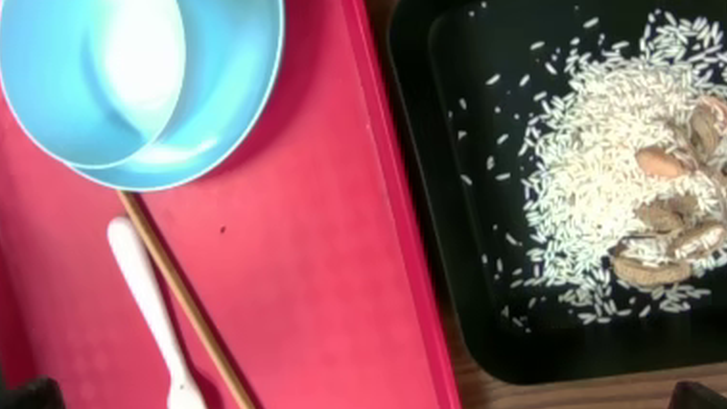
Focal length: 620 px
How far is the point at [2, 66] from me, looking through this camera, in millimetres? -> Looks like 341 mm.
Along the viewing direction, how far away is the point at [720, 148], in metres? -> 0.269 m from the camera.
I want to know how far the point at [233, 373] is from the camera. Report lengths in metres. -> The point at [233, 373] sits about 0.370 m away.
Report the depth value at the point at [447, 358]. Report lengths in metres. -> Estimated at 0.317 m.
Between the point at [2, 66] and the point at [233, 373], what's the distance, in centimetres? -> The distance is about 21.7 cm.
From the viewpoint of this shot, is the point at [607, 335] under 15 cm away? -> No
